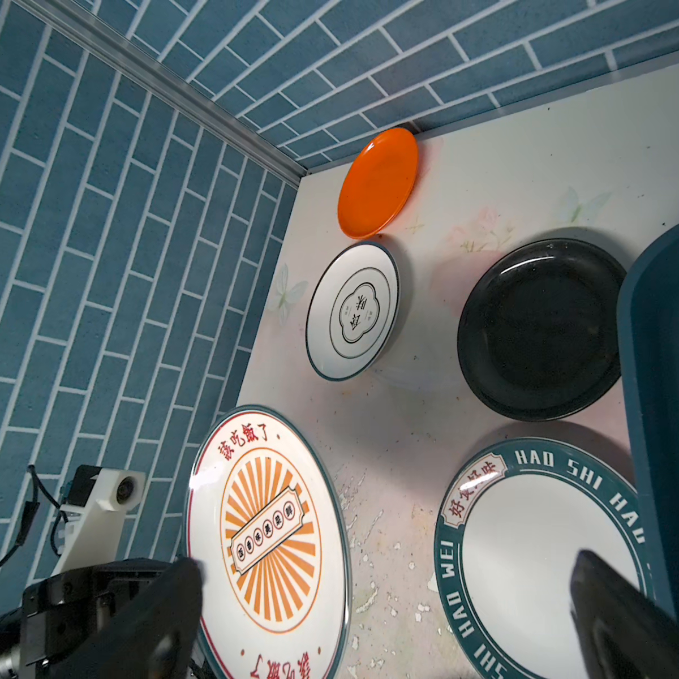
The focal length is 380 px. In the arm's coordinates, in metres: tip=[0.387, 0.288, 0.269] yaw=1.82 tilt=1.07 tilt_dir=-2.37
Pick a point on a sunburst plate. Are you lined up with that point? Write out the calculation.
Sunburst plate: at (268, 541)
Where the gripper would land if lowered vertically: (620, 541)
Offset right in the picture ≈ -0.174 m
Offset up in the picture ≈ 0.002 m
Picture right, in the arm's axes = (cos(yaw), sin(yaw)) = (cos(1.82), sin(1.82)) = (-0.247, 0.969)
Picture up, in the arm's axes = (-sin(yaw), cos(yaw)) = (-0.969, -0.247)
Move = offset right * picture right + offset up * picture up = -0.174 * (-0.247, 0.969) + 0.002 * (-0.969, -0.247) = (0.041, -0.169) m
Target = tip + move = (0.387, 0.288) + (0.041, -0.169) = (0.428, 0.119) m
Distance to move = sqrt(0.041^2 + (-0.169)^2) = 0.174 m
Lined up (within 0.02 m)? 0.174 >= 0.02, so no
